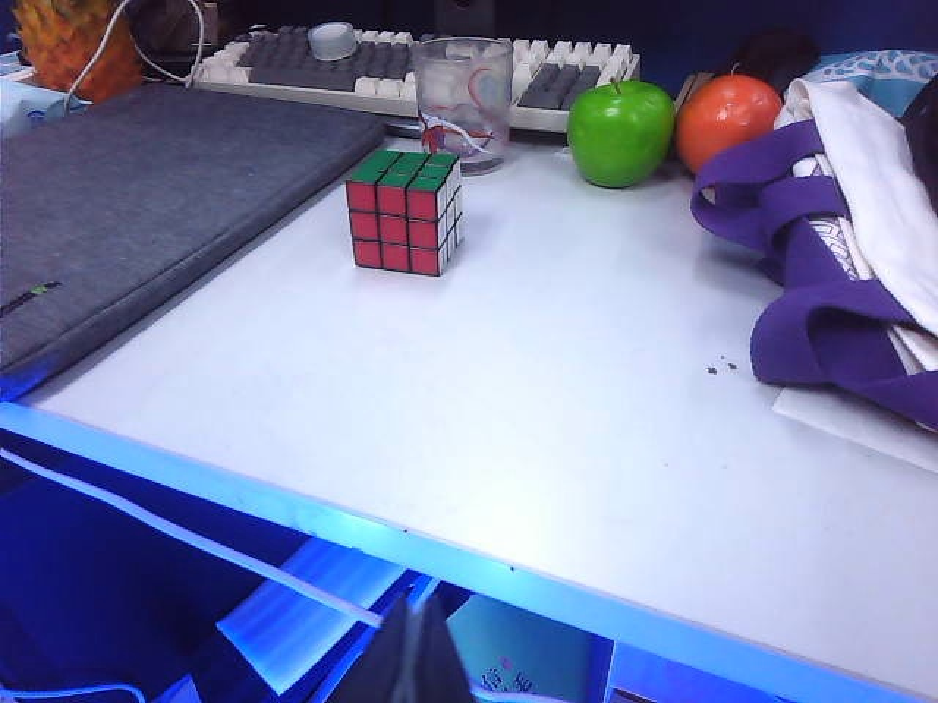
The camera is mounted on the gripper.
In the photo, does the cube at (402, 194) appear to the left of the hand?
yes

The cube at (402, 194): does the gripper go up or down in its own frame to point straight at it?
down

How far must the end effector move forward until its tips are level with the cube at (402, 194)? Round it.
32 cm

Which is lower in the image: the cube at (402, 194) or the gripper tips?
the gripper tips

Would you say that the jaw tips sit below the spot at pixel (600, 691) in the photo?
no

